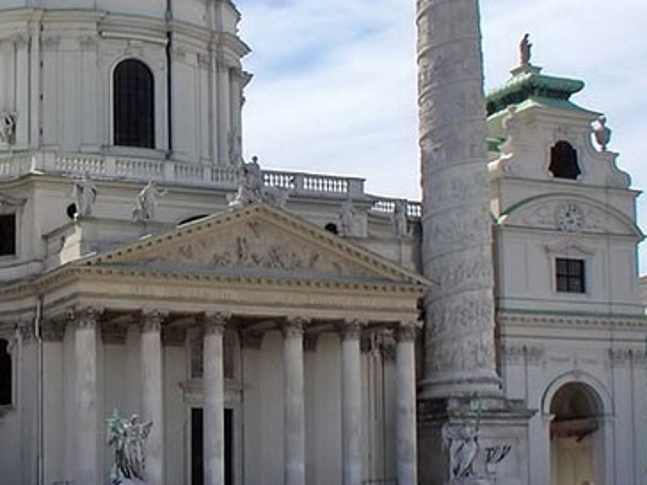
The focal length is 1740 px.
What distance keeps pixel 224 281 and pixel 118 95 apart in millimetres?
12592

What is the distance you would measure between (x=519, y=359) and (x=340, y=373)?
9.14 metres

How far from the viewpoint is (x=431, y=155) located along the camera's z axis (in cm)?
6167

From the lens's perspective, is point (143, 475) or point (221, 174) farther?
point (221, 174)

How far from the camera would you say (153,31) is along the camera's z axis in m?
65.4

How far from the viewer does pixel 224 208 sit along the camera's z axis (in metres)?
57.2

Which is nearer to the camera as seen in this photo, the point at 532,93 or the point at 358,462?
the point at 358,462

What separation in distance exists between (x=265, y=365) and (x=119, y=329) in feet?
19.4

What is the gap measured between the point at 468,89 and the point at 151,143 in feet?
39.9

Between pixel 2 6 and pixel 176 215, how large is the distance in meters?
11.7

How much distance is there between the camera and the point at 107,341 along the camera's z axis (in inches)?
2219

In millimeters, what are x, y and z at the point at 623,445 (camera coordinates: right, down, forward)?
(11305, 7663, 67693)

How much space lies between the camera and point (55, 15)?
63429 mm

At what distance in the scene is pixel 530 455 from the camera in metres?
65.3

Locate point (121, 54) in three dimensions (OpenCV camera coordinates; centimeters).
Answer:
(-755, -706, 6481)

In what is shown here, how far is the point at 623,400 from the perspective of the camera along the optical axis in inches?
2680

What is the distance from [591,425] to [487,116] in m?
12.8

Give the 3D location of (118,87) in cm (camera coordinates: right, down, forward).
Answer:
(-766, -578, 6466)

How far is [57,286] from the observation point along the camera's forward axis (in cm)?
5432

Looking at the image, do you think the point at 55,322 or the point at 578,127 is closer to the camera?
the point at 55,322

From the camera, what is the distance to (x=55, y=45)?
208ft
